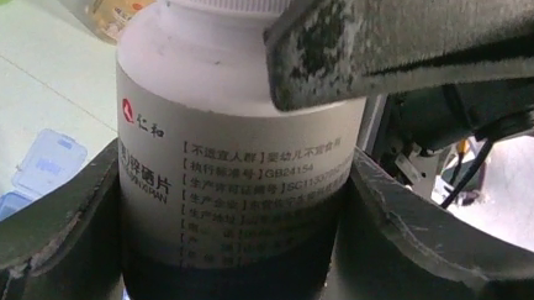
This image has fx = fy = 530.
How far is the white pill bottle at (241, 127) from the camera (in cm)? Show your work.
True size ≈ 4.6 cm
Edge pixels: (119, 127), (358, 127)
Size in pixels = 358 - 119 = 239 px
Distance = focal length * true size / size in pixels = 530 * 4.6 / 239 = 10.2 cm
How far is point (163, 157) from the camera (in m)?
0.10
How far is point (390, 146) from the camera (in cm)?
49.3
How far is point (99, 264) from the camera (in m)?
0.10
